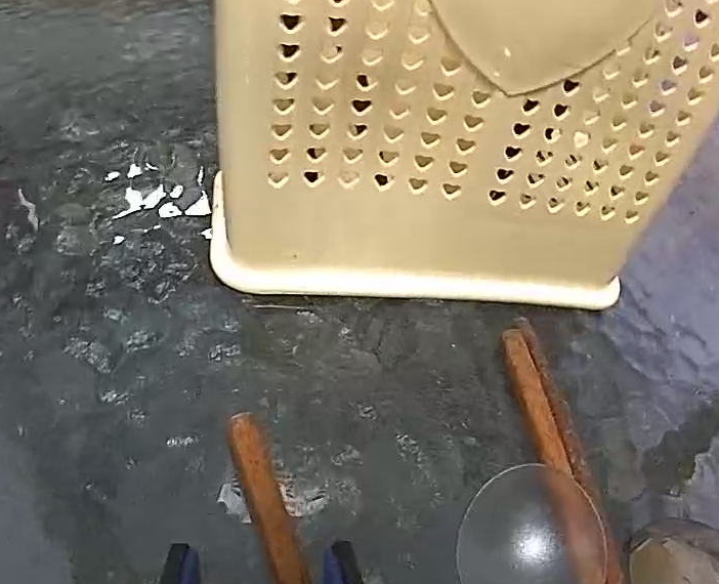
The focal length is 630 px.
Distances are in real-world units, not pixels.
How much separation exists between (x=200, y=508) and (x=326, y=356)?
0.055 meters

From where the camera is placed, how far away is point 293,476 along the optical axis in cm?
14.2

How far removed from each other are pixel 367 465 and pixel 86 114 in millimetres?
189

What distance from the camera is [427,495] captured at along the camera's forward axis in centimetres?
14.5

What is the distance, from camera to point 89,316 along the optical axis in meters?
0.166

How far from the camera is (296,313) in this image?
7.00 inches

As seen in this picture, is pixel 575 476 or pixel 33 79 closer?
pixel 575 476

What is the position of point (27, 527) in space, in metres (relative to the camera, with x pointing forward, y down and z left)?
(0.120, 0.052, 0.075)

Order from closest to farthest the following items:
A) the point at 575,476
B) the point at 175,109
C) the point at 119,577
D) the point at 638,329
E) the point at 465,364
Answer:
the point at 119,577 → the point at 575,476 → the point at 465,364 → the point at 638,329 → the point at 175,109

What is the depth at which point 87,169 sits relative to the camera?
21.3cm

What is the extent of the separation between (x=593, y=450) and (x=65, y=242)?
0.562 feet

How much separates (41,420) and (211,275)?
0.219 ft

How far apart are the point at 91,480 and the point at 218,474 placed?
0.100 ft

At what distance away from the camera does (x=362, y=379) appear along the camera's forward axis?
16.6 cm

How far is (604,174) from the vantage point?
0.533 feet

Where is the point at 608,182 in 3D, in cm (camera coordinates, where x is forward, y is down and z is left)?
(16.5, -3.2, -7.0)

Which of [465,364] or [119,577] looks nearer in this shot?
[119,577]

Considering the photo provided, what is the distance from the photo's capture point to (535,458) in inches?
6.21

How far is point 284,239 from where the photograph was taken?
0.170 meters

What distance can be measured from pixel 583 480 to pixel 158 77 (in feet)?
0.787

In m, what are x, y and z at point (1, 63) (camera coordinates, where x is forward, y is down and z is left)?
(0.272, -0.126, 0.176)

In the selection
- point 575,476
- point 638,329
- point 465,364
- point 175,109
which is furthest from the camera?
point 175,109

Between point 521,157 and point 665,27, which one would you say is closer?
point 665,27
